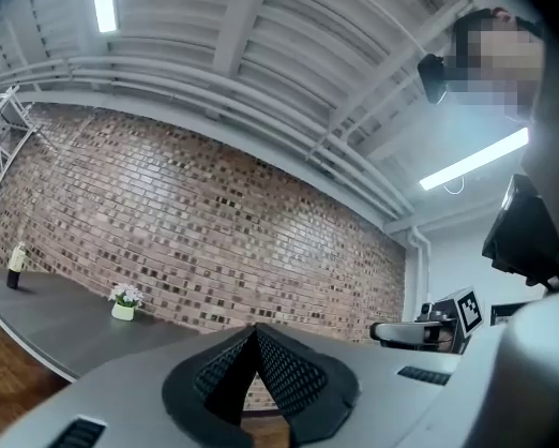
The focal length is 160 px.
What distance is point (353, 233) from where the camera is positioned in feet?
6.497

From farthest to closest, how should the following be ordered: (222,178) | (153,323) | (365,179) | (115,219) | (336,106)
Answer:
(365,179) > (336,106) > (222,178) > (115,219) > (153,323)

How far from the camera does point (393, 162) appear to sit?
1917 mm

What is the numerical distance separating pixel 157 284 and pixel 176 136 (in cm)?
132.4

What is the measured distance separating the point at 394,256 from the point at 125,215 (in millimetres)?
3457

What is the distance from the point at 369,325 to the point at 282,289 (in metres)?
1.432

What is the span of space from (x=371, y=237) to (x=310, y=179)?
1.203 meters

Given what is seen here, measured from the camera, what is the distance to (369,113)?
1.172 metres

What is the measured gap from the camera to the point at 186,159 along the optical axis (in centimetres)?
125.3

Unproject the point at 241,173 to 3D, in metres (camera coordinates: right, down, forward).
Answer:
(-0.348, -0.483, 1.466)

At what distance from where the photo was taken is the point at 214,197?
1274mm

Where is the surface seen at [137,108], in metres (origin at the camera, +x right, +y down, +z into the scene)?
(-1.417, -1.261, 1.132)

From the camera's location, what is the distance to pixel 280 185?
162.9 centimetres

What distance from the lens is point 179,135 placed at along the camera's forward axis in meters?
1.282

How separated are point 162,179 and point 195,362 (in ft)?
4.790

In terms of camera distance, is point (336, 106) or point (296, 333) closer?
point (296, 333)

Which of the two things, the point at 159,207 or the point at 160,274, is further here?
the point at 159,207

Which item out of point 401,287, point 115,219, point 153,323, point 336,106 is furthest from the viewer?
point 401,287

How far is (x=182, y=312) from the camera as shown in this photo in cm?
90.5

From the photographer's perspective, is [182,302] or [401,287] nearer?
[182,302]

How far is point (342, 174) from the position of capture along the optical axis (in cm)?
184.2

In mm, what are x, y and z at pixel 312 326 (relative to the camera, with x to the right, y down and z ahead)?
(329, 954, 1346)

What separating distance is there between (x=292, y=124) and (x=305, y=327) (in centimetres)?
201.6
